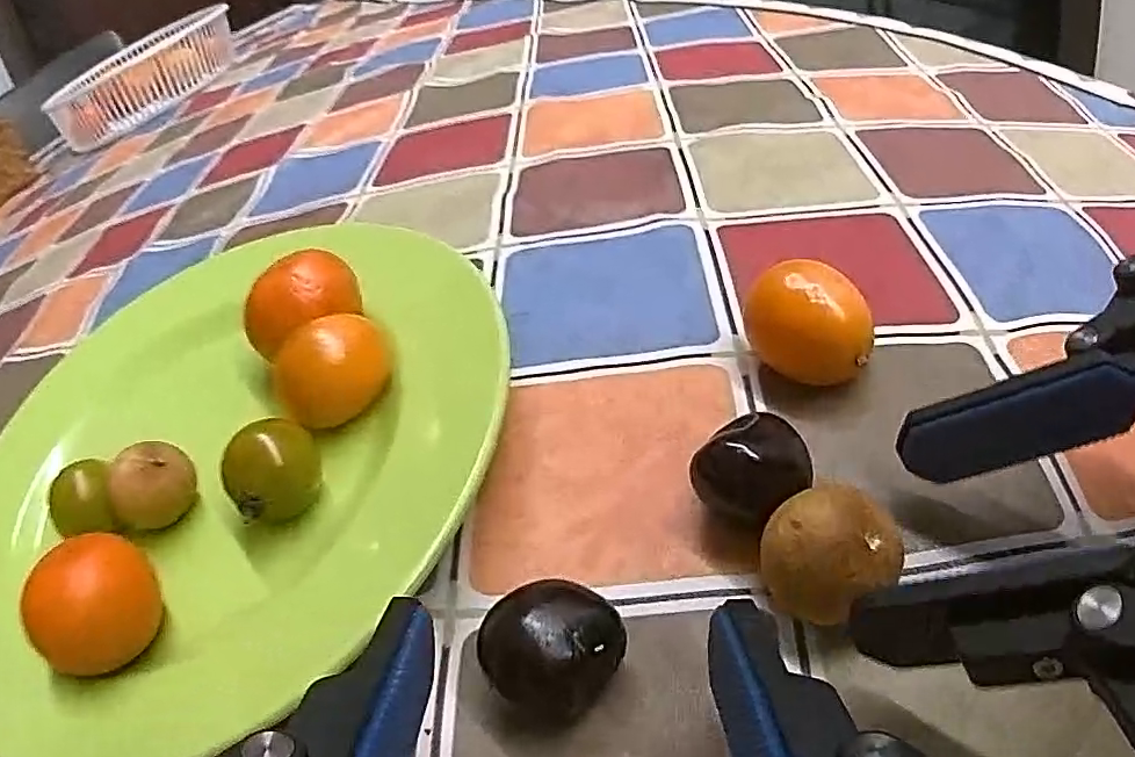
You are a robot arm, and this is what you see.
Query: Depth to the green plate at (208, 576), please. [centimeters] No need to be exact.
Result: 17 cm.
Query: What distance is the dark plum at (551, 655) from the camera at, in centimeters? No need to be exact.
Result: 13 cm.
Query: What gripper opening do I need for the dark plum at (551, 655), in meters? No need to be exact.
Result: 0.03 m.
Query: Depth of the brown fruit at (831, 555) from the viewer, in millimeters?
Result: 125 mm.
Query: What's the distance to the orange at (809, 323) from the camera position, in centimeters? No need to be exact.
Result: 17 cm.
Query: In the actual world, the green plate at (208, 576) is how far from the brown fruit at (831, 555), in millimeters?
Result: 155 mm.
